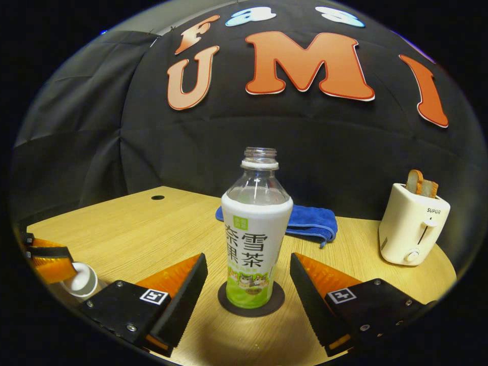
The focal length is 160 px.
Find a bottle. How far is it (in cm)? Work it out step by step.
Position in the image: (256, 239)
Edges: (223, 220), (284, 234)
Span in pixels = √((284 − 223)² + (234 − 220)²) = 63 px
Real span ≈ 4.9 cm
Depth = focal length × real span ÷ span in pixels = 160 × 4.9 ÷ 63 = 12.4 cm
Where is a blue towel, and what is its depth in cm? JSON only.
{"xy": [312, 221], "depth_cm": 34.9}
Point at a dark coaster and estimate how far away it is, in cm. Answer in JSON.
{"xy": [276, 300], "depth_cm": 17.6}
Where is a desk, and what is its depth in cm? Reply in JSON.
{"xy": [144, 223], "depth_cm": 39.6}
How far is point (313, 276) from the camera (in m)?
0.096
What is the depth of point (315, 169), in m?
0.413
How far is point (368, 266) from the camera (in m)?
0.222
